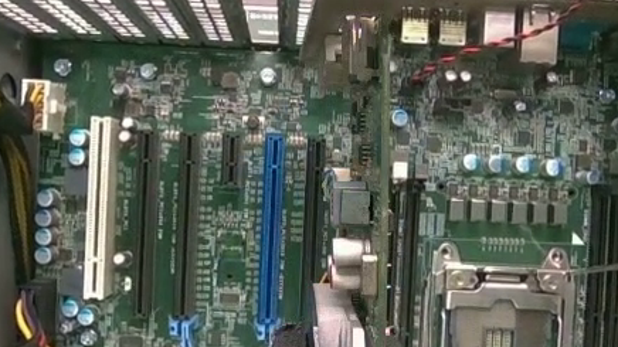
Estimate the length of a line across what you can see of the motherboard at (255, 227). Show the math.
Real size ≈ 27.2 cm
Opposite edges: (36, 237), (590, 214)
Apparent size = √((590 - 36)² + (237 - 214)²) = 554 px
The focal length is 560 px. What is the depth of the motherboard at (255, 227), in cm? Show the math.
Depth = focal length · real size / apparent size = 560 · 27.2 / 554 = 27.5 cm
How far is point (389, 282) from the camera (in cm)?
27.3
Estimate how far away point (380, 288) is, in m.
0.121
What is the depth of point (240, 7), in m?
0.211
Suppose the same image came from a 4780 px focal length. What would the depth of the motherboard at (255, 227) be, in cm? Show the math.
Depth = focal length · real size / apparent size = 4780 · 27.2 / 554 = 234.7 cm
